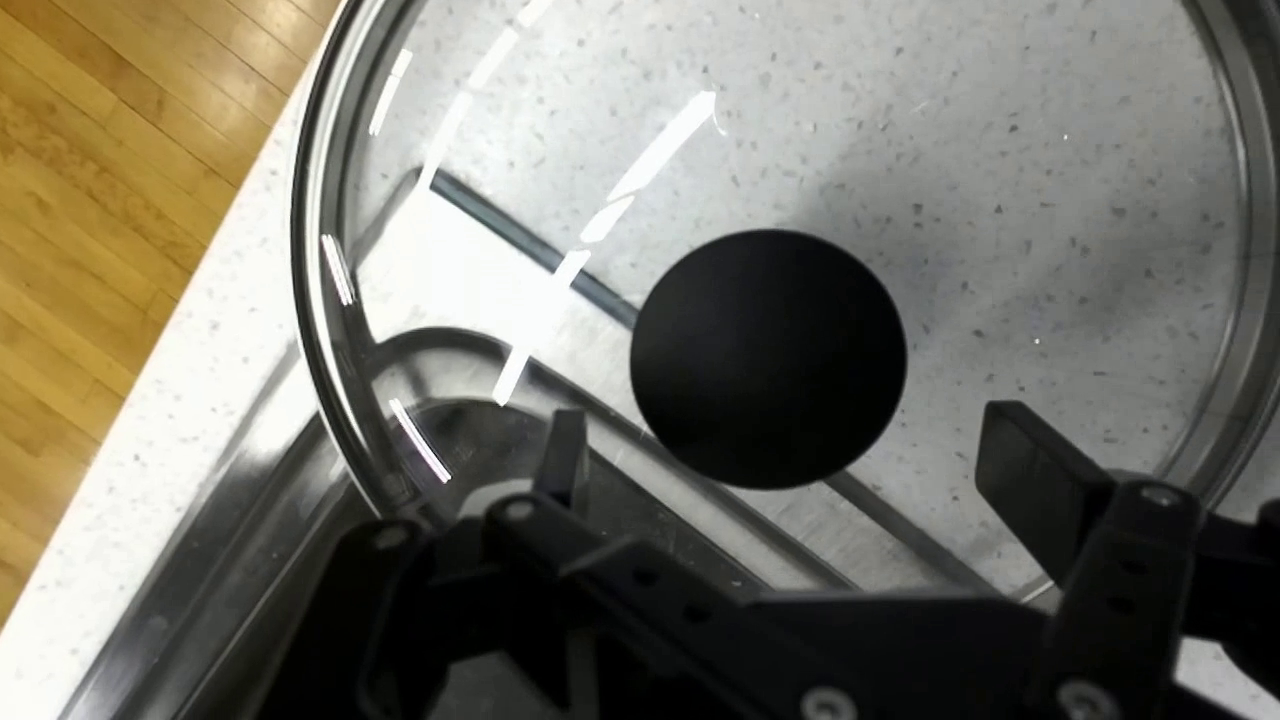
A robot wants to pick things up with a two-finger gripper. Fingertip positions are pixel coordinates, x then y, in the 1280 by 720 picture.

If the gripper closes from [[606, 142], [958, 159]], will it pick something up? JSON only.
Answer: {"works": false, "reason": "slips"}

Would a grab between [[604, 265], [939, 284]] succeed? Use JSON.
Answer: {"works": true}

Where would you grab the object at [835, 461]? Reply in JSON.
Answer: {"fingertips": [[604, 338], [932, 316]]}

